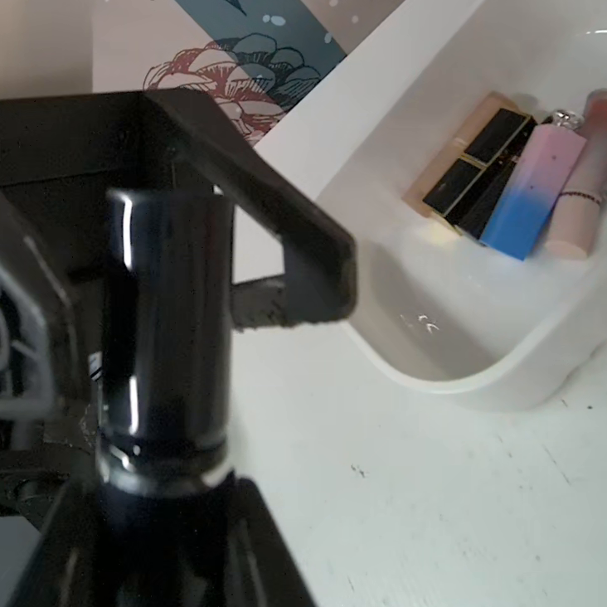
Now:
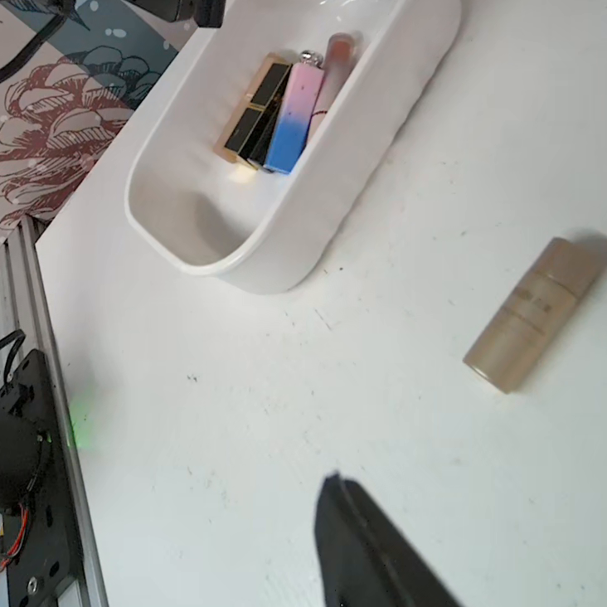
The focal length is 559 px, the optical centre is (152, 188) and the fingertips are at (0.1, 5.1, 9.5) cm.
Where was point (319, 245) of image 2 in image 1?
[563, 372]
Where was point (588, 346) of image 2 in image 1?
out of view
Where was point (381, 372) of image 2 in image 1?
out of view
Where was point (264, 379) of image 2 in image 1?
[464, 512]
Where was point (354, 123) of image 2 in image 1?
out of view
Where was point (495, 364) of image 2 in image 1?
out of view
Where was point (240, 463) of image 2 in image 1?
[424, 606]
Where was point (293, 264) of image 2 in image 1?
[527, 389]
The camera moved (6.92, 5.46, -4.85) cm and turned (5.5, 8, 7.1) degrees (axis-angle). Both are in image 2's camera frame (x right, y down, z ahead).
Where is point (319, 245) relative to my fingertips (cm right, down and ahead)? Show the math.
Match in image 1: (563, 372)
Lens distortion: small
Corrected for the turn = (563, 372) rotated by (-5.5, -8, -7.1) degrees = (484, 369)
Parallax in x = 484 - 319 = 165 px
Pixels from centre = 484 - 152 = 332 px
Depth = (focal length * move right - pixels from centre * move ahead) / parallax = (559 * 6.92 - 332 * (-4.85)) / 165 = (3868.28 - (-1610.2)) / 165 = 5478.48 / 165 = 33.2 cm
Right of the camera ~ 9.9 cm
Down from the camera ~ 3.2 cm
From the fingertips = (right, down, depth) - fingertips = (9.9, 3.2, 33.2) - (0.1, 5.1, 9.5) = (9.8, -1.9, 23.7) cm
Would the fingertips close on that exact spot? no
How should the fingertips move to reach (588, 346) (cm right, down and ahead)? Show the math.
Match in image 1: out of view, so can't triangulate
Depth ~ 22.6 cm
Right of the camera ~ 17.6 cm
Down from the camera ~ 6.0 cm
From the fingertips = (right, down, depth) - fingertips = (17.6, 6.0, 22.6) - (0.1, 5.1, 9.5) = (17.5, 0.9, 13.1) cm
Would the fingertips close on that exact spot? no
